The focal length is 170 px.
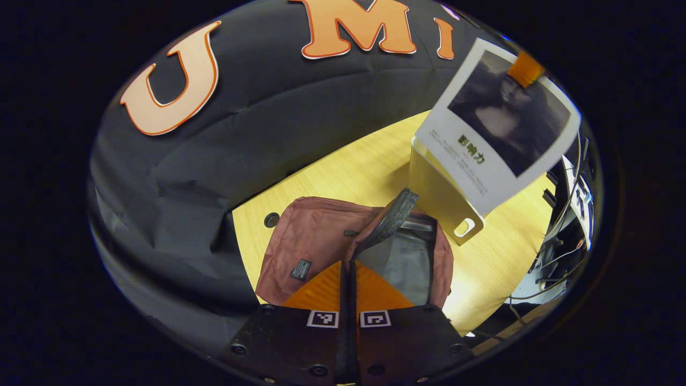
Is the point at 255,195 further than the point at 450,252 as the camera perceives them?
Yes

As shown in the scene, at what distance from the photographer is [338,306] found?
7.6cm

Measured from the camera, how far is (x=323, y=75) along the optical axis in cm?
31.3

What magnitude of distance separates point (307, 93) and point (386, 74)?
10.43 inches

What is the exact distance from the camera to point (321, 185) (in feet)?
1.73

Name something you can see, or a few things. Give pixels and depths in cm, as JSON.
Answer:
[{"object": "black cloth wall", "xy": [300, 124], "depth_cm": 41.4}, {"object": "pale wooden table", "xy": [370, 165], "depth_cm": 53.9}]

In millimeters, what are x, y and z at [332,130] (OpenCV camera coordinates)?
(-34, -231, 493)

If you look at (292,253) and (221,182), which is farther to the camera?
(221,182)

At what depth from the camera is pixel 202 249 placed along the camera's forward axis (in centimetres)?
36.5

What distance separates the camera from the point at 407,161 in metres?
0.52

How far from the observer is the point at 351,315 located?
6.9 centimetres

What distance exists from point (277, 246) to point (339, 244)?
0.430 feet

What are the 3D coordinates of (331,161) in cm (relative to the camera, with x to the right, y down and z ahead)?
(-4.0, -13.7, 58.2)

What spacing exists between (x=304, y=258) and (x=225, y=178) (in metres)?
0.34

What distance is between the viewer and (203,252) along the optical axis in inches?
14.37

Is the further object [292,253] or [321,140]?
[321,140]

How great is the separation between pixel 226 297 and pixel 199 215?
35.6 centimetres

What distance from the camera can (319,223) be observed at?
0.36 m
